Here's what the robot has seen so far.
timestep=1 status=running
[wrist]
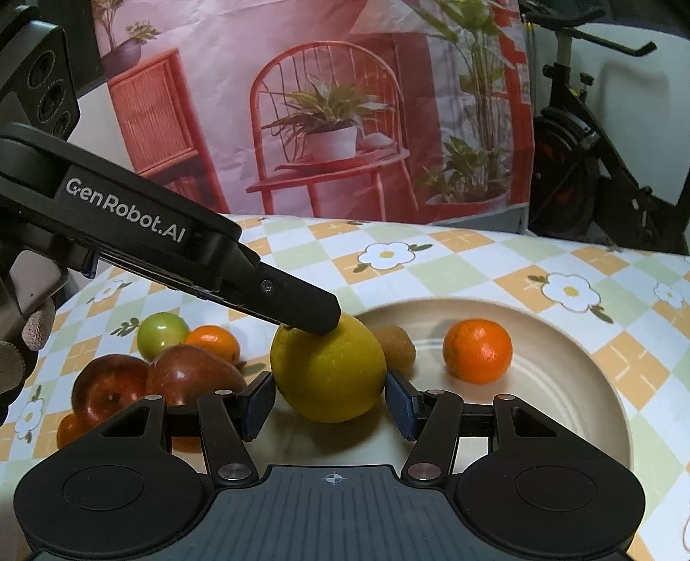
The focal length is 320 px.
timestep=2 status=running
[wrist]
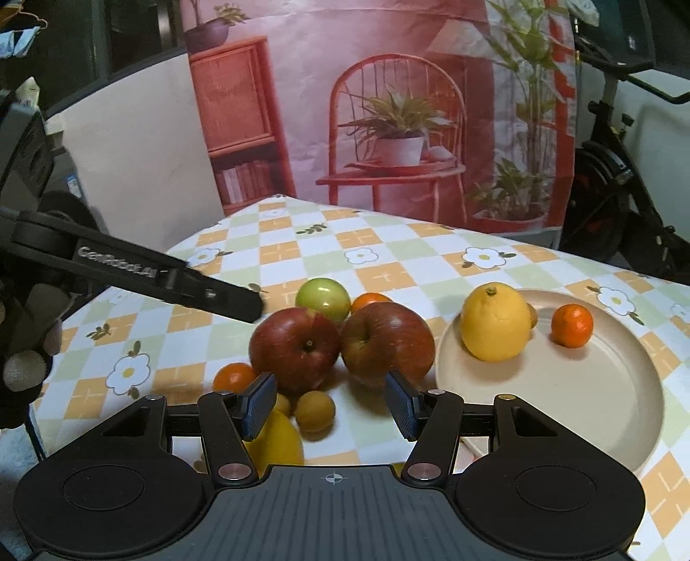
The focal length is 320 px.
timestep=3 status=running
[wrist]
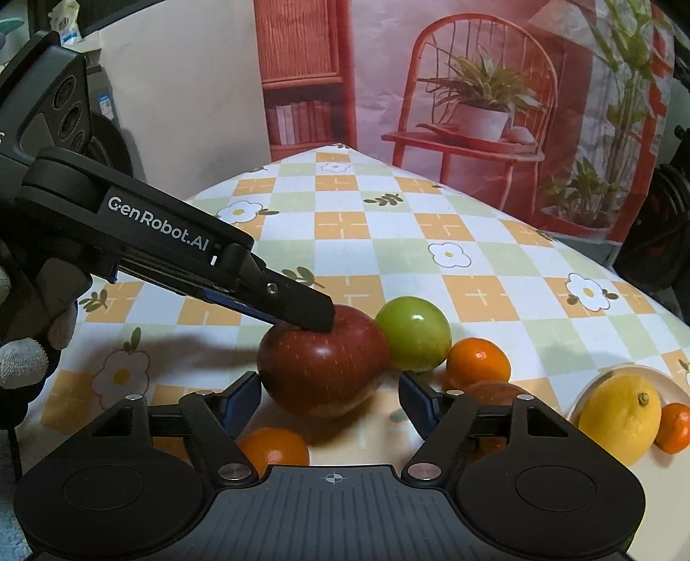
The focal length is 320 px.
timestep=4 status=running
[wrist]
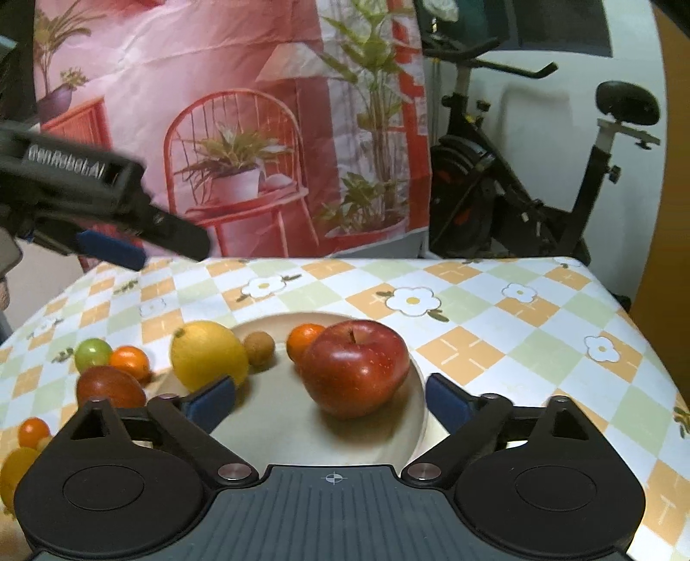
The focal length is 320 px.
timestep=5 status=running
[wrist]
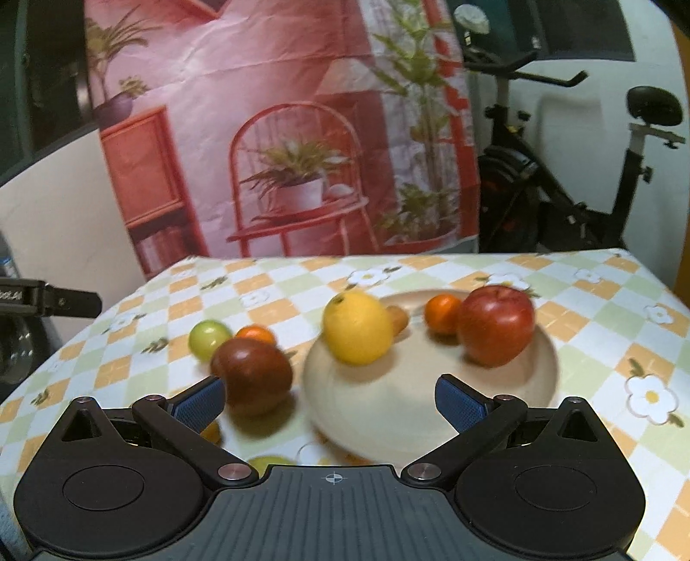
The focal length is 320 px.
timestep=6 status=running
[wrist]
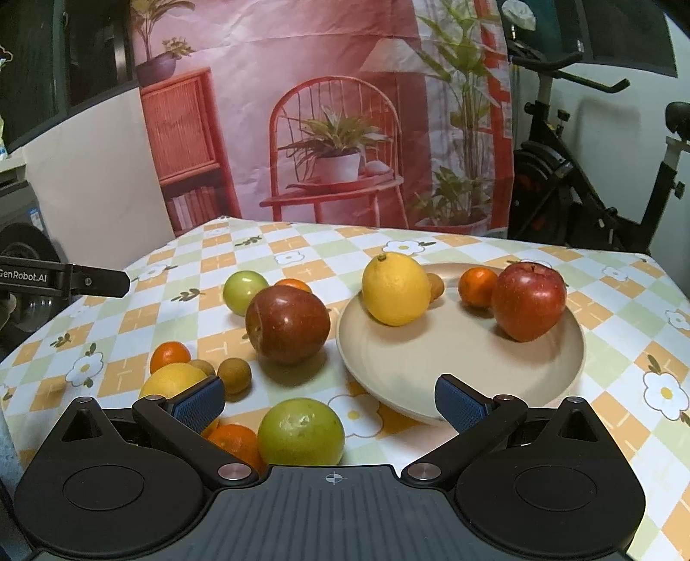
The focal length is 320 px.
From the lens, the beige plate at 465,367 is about twenty-two centimetres away.
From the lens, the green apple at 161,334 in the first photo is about twenty-one centimetres away.
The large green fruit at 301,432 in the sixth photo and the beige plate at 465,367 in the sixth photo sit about thirteen centimetres from each other.
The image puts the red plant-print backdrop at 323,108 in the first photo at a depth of seventy-two centimetres.
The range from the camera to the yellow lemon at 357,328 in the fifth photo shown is twenty-three centimetres.
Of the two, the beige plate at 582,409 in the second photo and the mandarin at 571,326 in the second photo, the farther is the mandarin.
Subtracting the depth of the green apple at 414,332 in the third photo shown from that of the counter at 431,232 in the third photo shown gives fourteen centimetres.
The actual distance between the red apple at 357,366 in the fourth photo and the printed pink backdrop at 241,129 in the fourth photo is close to eighty-four centimetres.
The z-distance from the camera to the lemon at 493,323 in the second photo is twenty centimetres.
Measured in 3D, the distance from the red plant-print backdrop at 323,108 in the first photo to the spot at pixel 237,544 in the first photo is eighty-six centimetres.
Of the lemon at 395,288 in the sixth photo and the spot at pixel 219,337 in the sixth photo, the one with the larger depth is the spot at pixel 219,337 in the sixth photo.
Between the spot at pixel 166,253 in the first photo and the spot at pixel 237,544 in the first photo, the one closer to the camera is the spot at pixel 237,544 in the first photo.
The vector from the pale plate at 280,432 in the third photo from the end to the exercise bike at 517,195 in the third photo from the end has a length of eighty-seven centimetres.
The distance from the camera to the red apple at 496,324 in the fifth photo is twenty centimetres.
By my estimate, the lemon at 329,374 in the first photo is twelve centimetres from the camera.
